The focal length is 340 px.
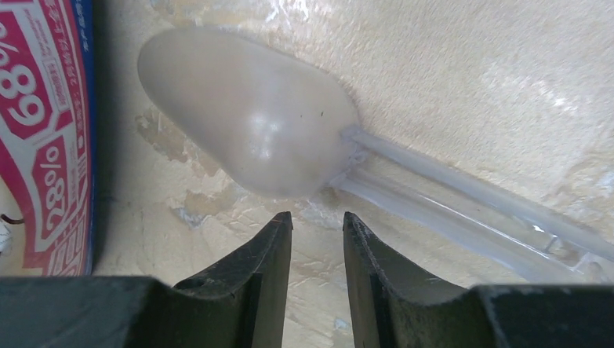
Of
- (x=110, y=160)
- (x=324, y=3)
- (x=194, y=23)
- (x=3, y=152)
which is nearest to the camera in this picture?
(x=3, y=152)

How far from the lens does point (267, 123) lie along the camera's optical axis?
0.531 feet

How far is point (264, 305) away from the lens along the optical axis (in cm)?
8.1

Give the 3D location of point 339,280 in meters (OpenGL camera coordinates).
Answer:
(0.018, -0.059, -0.188)

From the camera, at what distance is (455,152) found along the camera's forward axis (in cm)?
14.5

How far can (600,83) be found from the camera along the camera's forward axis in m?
0.120

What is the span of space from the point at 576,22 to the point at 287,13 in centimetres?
11.1

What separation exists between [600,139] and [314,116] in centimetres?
11.4

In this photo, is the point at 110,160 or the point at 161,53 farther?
the point at 110,160

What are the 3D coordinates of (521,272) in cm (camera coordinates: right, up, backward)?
(9.9, -4.5, -15.2)

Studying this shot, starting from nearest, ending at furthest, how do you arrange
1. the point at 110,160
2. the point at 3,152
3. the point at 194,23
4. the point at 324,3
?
the point at 3,152 → the point at 324,3 → the point at 194,23 → the point at 110,160

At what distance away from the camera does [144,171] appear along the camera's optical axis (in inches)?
8.24

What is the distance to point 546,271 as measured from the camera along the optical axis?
0.485ft

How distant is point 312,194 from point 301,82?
5.6cm

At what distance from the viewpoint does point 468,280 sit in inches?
6.37

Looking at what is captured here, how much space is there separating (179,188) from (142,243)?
59mm

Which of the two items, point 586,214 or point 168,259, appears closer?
point 586,214

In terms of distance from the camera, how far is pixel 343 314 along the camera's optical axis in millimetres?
194

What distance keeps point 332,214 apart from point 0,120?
0.135 metres

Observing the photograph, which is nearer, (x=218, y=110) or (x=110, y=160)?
(x=218, y=110)

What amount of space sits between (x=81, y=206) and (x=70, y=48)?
78 millimetres

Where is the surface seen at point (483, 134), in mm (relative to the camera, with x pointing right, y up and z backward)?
(74, 16, -139)

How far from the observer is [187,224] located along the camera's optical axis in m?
0.212
